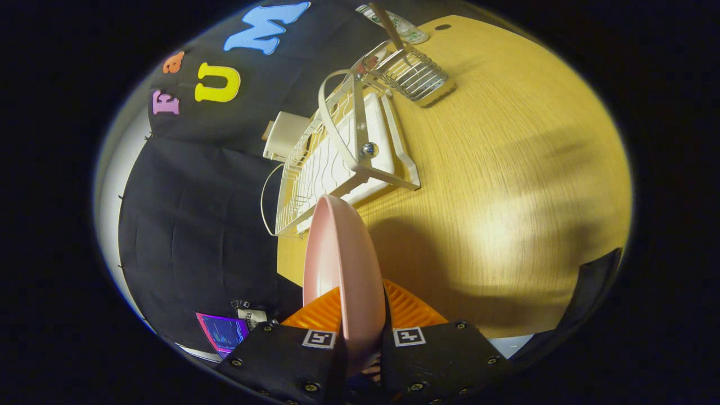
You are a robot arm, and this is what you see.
1. Give me the depth of point (505, 142). Answer in metres.
~0.132 meters
2. Give me the depth of point (445, 136). Answer in metres.
~0.192 meters
3. Give me the depth of point (261, 182). Answer in metres.
~1.077 meters
4. Give me the depth of point (357, 301). Answer in metres.
~0.083 meters
5. Give me the depth of point (315, 88). Answer in metres.
~0.599 meters
6. Give me the depth of point (259, 174). Answer in metres.
~1.065 meters
7. Along the viewing direction, how far away is point (512, 172) in metres?
~0.129 meters
8. Point (445, 136) from point (505, 142), distance in metres?
~0.078 meters
